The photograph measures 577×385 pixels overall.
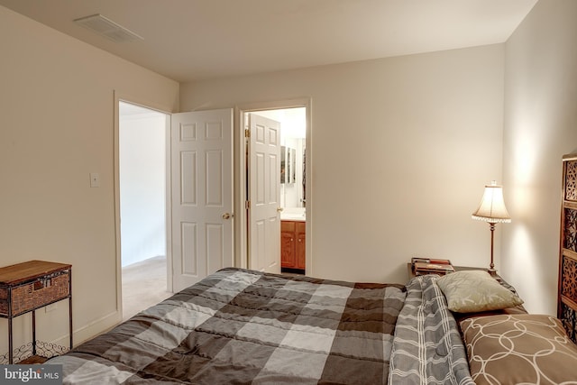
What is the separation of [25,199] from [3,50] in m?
1.01

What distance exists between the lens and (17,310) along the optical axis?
1917mm

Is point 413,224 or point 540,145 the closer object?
point 540,145

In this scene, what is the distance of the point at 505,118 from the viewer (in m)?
2.63

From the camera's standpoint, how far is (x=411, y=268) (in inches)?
109

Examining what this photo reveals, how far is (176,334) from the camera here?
4.52 ft

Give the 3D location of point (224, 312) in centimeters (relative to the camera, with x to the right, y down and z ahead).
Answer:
(-33, 61, 162)

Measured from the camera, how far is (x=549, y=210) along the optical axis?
1.80m

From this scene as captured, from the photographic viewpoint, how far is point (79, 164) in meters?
2.65

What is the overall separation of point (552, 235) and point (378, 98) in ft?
5.85

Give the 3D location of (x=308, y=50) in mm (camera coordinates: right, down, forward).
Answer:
(177, -1246, 2789)

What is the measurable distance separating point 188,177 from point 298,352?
9.17 feet

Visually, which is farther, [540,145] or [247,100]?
[247,100]

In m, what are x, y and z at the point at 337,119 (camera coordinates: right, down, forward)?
(0.48, -0.72, 3.14)

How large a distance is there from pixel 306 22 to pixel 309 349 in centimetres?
213

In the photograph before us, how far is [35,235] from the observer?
2.34m

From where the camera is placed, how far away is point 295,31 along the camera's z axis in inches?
95.9

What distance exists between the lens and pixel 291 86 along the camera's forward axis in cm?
329

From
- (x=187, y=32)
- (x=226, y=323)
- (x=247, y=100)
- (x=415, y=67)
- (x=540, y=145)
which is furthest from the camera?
(x=247, y=100)

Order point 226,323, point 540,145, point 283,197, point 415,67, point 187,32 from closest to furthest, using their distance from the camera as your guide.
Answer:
point 226,323 < point 540,145 < point 187,32 < point 415,67 < point 283,197

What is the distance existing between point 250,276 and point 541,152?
1987 millimetres

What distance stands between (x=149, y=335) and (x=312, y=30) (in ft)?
7.43
